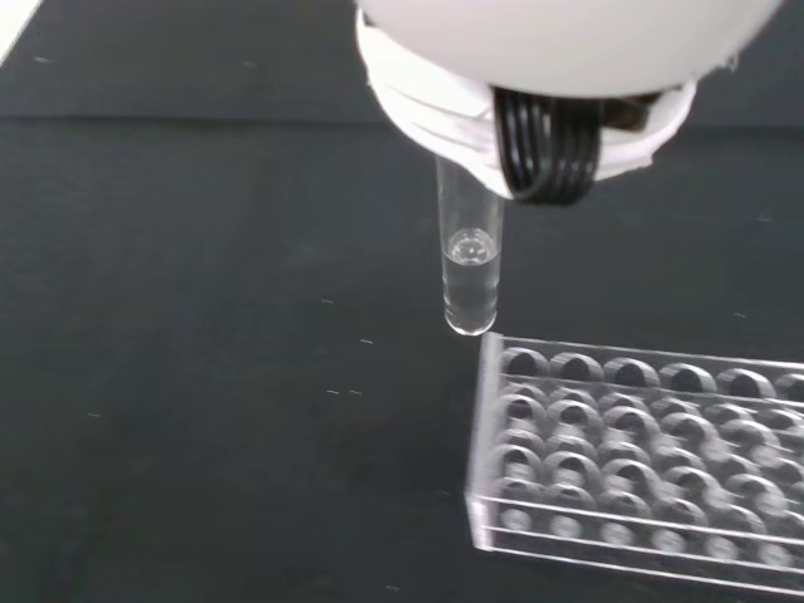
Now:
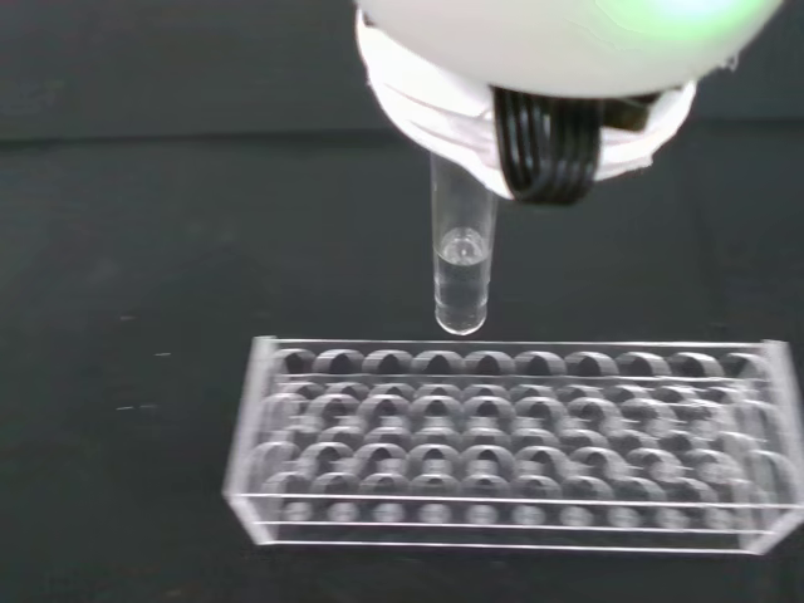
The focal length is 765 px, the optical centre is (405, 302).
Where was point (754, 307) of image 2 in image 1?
out of view
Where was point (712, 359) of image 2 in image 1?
out of view
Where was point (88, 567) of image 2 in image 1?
[303, 553]
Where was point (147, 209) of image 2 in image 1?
[354, 199]
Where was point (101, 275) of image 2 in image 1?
[310, 262]
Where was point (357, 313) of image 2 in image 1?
[570, 316]
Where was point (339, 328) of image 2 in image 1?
[552, 330]
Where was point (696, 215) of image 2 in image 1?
out of view
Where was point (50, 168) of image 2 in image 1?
[261, 156]
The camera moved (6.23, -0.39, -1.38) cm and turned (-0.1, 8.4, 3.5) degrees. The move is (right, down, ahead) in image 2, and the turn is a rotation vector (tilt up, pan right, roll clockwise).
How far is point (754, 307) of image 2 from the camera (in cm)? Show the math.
In image 1: out of view, so can't triangulate
Depth by eye ~ 48.3 cm
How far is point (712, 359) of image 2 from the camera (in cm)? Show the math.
In image 1: out of view, so can't triangulate
Depth by eye ~ 44.7 cm
